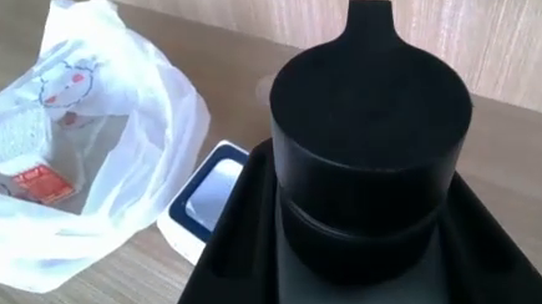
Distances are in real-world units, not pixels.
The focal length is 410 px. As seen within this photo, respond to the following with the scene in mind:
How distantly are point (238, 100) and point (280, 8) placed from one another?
13.2 centimetres

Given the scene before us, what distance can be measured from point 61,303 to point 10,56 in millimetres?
466

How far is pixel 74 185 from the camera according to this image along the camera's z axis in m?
0.494

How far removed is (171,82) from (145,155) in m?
0.095

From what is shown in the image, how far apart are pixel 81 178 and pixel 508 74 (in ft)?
1.668

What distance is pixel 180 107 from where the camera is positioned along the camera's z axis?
437 millimetres

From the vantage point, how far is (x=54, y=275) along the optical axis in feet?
1.333

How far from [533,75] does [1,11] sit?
2.833 ft

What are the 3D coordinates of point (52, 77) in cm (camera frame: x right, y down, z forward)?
(-28.1, -9.6, 55.6)

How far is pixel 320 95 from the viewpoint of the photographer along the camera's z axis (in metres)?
0.070

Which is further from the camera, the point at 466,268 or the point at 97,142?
the point at 97,142

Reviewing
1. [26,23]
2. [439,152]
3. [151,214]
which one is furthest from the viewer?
[26,23]

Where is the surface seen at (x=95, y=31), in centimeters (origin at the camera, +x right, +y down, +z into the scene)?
(-19.3, -13.2, 47.2)

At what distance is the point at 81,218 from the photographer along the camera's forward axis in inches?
14.48

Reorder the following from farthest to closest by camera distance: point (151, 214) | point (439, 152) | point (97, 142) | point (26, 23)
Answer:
1. point (26, 23)
2. point (97, 142)
3. point (151, 214)
4. point (439, 152)

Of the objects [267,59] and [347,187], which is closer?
[347,187]

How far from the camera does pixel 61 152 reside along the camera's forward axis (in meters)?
0.542

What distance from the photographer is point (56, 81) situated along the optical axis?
557 millimetres

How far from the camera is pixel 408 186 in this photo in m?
0.061

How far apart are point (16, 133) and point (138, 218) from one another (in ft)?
0.586

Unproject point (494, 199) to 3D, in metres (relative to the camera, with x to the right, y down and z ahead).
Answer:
(0.224, 0.048, 0.387)

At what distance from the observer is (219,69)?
0.584 m
